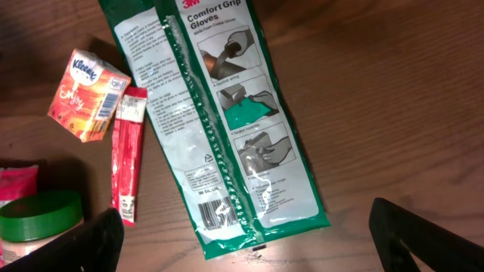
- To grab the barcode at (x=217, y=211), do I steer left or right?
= left
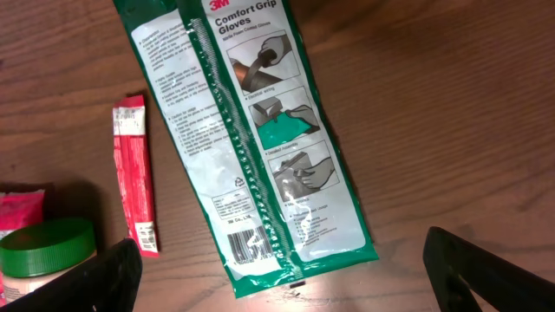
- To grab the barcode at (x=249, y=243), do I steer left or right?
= left
